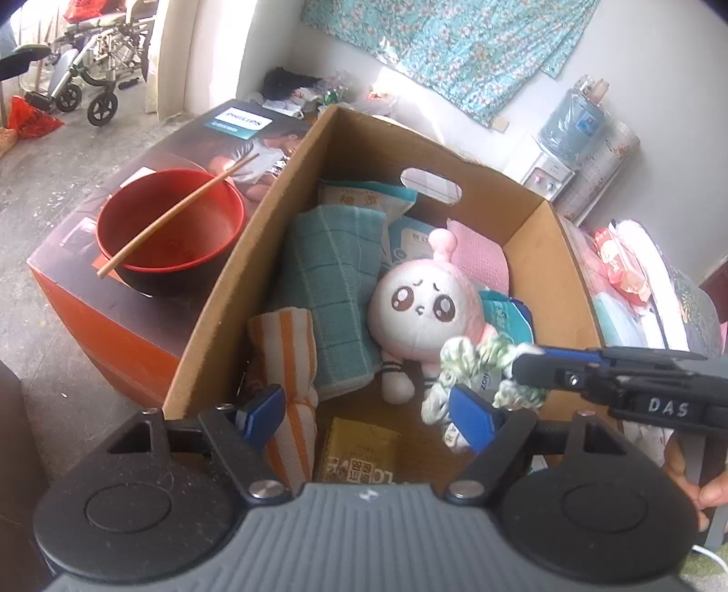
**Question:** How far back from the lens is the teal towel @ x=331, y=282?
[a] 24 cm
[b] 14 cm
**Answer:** [a] 24 cm

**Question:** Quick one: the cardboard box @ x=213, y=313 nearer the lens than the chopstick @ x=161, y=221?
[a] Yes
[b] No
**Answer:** [a] Yes

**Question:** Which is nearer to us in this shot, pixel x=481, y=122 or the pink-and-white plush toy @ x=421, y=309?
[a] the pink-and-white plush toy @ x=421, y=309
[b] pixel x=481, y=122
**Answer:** [a] the pink-and-white plush toy @ x=421, y=309

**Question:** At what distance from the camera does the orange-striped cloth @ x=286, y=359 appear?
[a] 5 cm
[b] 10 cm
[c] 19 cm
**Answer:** [c] 19 cm

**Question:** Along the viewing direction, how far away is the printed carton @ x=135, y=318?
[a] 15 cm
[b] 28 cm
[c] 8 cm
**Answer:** [b] 28 cm

